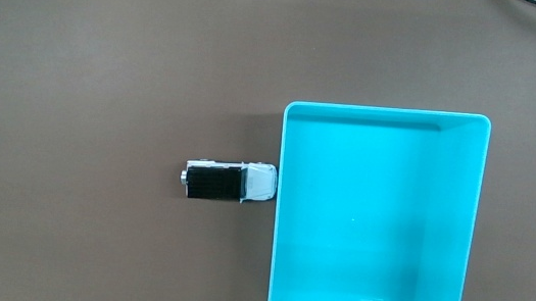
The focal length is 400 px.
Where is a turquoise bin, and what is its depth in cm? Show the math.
Position in the image: (381, 184)
Edge pixels: (275, 225), (470, 242)
Apparent span = √((470 − 275)² + (242 − 225)²) = 196 px
Real span ≈ 25.2 cm
Depth = focal length × real span ÷ apparent span = 400 × 25.2 ÷ 196 = 51.4 cm
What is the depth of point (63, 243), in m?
0.59
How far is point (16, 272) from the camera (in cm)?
60.1
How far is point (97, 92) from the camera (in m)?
0.55
